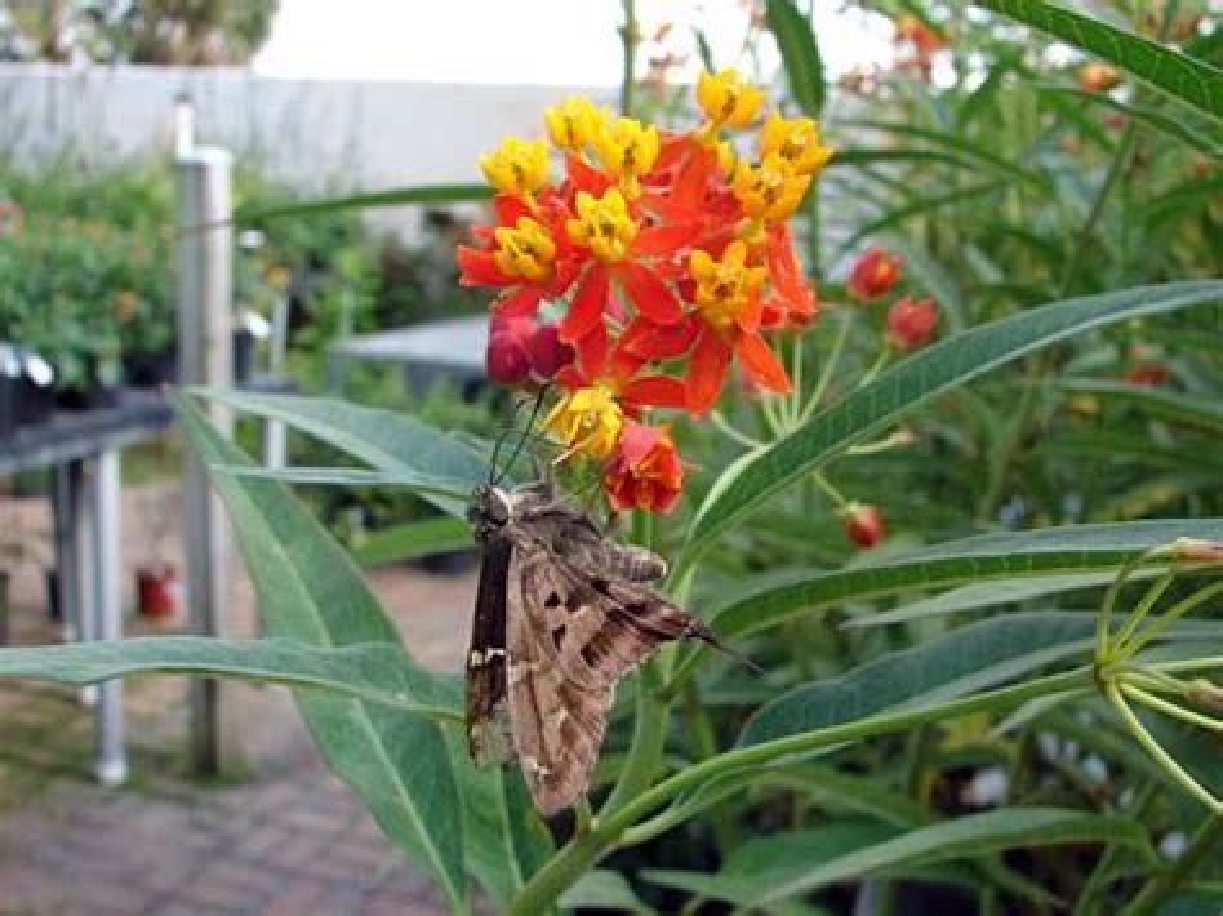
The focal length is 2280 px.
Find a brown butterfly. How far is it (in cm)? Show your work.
Position in the image: (556, 636)
Opposite edges: (545, 814), (563, 499)
Size in pixels = sqrt((563 - 545)**2 + (814 - 499)**2) = 316 px
Physical size ~ 3.5 cm
Distance = focal length * physical size / size in pixels = 2280 * 3.5 / 316 = 25.3 cm
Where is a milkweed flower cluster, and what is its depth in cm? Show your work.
Position in the image: (643, 272)
Opposite edges: (576, 452), (726, 70)
Size in pixels = sqrt((726 - 576)**2 + (452 - 70)**2) = 410 px
Physical size ~ 4.8 cm
Distance = focal length * physical size / size in pixels = 2280 * 4.8 / 410 = 26.7 cm
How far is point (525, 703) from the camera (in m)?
0.249
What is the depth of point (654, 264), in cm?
26.5
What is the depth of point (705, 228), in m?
0.265
